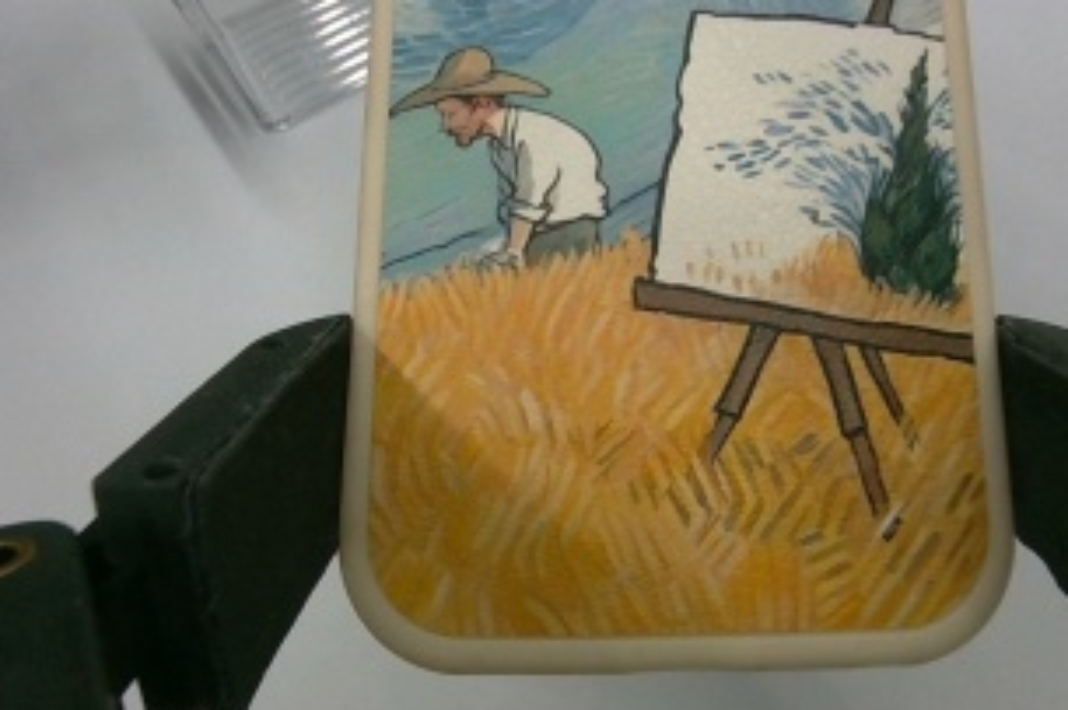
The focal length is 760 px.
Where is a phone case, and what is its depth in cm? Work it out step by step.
Position in the image: (674, 477)
Endpoints: (358, 279), (985, 279)
Apparent size = 985 − 358 = 627 px
Actual size ≈ 7.0 cm
Distance from the camera = focal length × actual size ÷ apparent size = 760 × 7.0 ÷ 627 = 8.5 cm
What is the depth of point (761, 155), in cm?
8.8
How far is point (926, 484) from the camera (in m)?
0.083
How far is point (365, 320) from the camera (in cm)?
8.2
